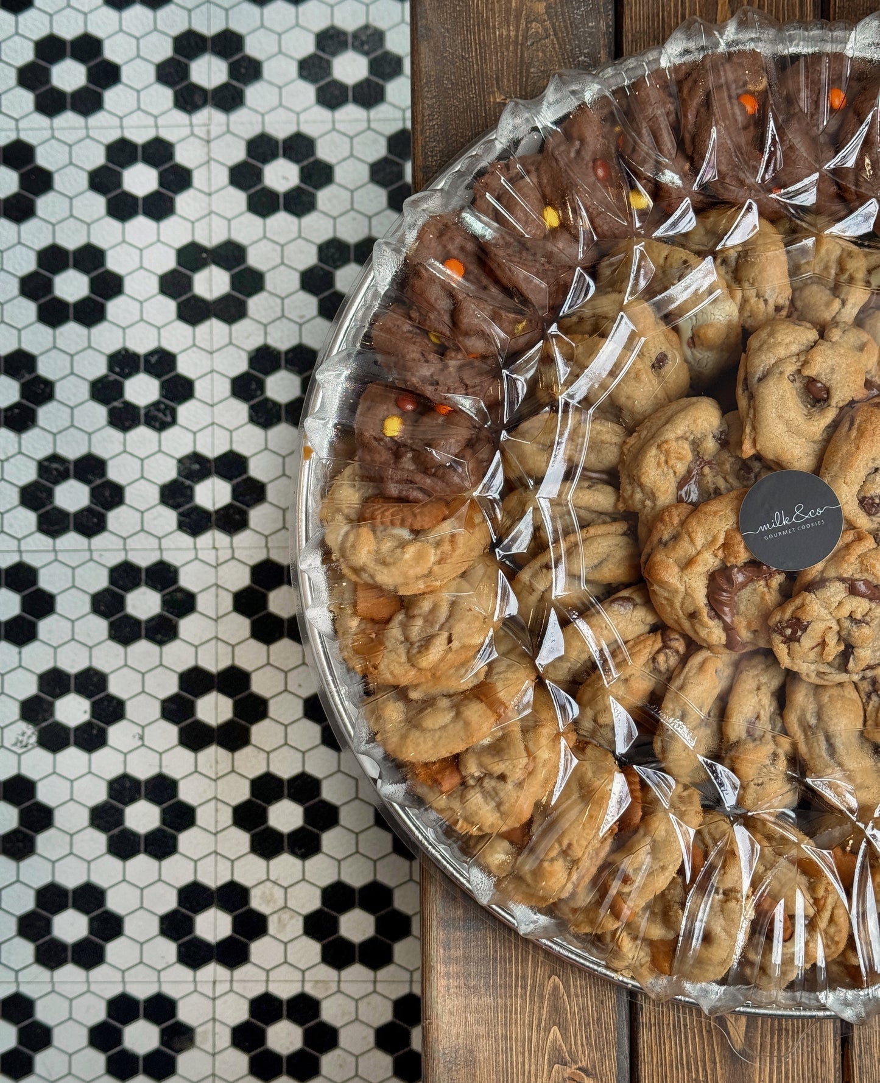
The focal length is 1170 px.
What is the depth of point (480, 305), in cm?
57.5
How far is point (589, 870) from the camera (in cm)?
56.8
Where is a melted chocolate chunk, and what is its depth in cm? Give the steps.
Location: (729, 593)
Opposite edges: (727, 649), (742, 564)
Span in the image = sqrt((742 - 727)^2 + (649 - 564)^2) = 86 px
Actual span: about 3.9 cm
Distance = focal length * actual span / span in the image = 1170 * 3.9 / 86 = 53.1 cm
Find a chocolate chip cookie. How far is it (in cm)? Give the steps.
Location: (790, 907)
Opposite edges: (788, 823), (790, 984)
Span in the image = sqrt((790 - 788)^2 + (984 - 823)^2) = 161 px
Actual span: about 7.7 cm
Distance = focal length * actual span / span in the image = 1170 * 7.7 / 161 = 56.0 cm
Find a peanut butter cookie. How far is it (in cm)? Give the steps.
Location: (401, 535)
Opposite edges: (321, 520), (482, 553)
Span in the image = sqrt((482 - 321)^2 + (553 - 520)^2) = 164 px
Actual span: about 7.9 cm
Distance = focal length * actual span / span in the image = 1170 * 7.9 / 164 = 56.4 cm
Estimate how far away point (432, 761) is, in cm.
57.3
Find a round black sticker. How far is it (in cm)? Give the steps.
Location: (790, 520)
Opposite edges: (739, 526), (842, 514)
Span in the image = sqrt((842 - 739)^2 + (526 - 514)^2) = 104 px
Actual span: about 4.6 cm
Distance = focal length * actual span / span in the image = 1170 * 4.6 / 104 = 51.8 cm
